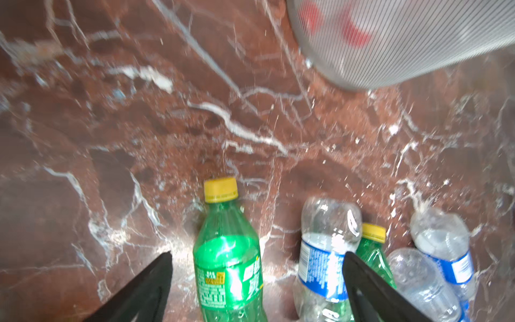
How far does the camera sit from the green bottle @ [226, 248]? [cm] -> approximately 14.6cm
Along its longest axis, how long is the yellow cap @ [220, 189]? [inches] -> approximately 1.1in
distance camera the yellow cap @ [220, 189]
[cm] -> approximately 15.8cm
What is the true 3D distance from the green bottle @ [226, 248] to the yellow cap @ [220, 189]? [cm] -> approximately 4.5cm
